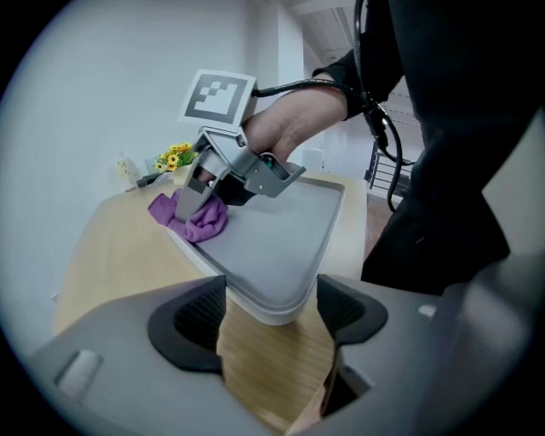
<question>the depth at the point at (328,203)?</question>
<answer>29.0cm</answer>
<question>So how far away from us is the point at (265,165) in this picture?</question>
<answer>13.1cm</answer>
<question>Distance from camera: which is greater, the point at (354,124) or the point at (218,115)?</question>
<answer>the point at (354,124)</answer>
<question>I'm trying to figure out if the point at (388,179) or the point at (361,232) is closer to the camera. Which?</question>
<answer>the point at (361,232)</answer>
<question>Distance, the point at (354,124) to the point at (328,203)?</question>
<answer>275.8cm</answer>
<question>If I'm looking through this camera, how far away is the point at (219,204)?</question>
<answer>16.7cm</answer>
